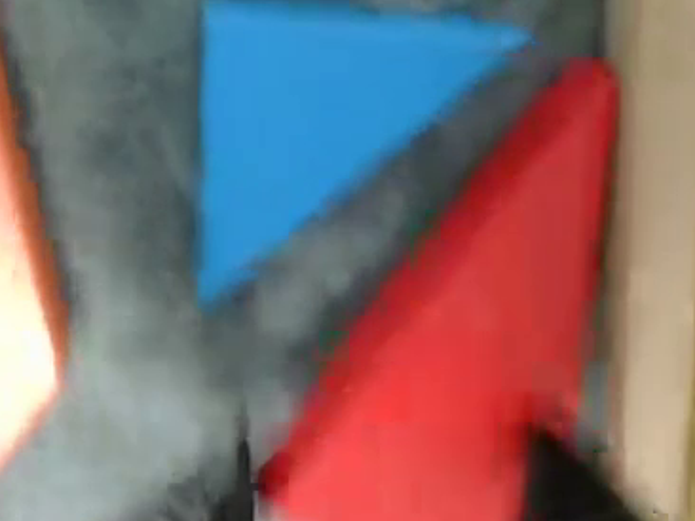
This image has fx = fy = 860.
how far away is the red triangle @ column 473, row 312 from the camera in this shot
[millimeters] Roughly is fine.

121 millimeters.

